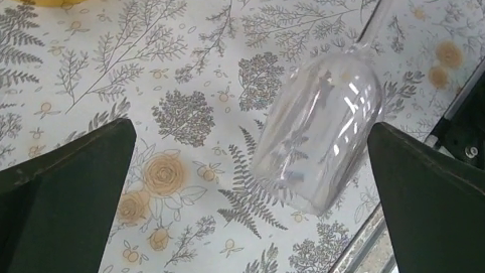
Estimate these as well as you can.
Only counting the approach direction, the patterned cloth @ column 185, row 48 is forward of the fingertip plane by 21.2 cm.
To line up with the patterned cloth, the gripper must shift left.
